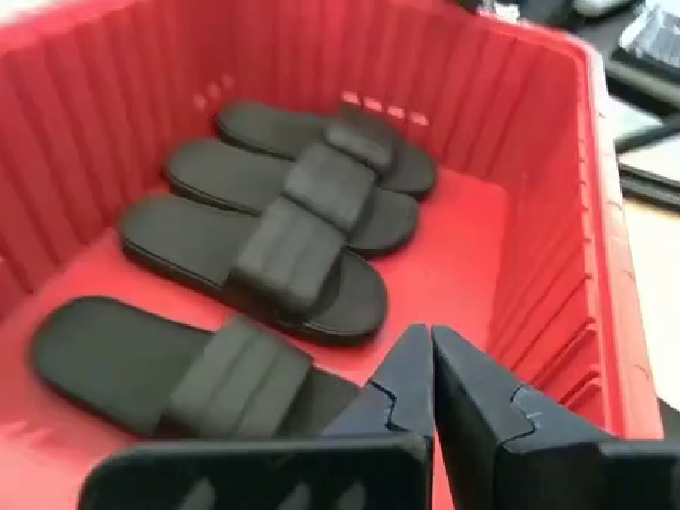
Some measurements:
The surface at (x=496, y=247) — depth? about 0.496 m
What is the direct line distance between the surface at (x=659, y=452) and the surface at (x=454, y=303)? about 0.415 m
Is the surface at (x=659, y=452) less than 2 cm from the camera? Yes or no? no
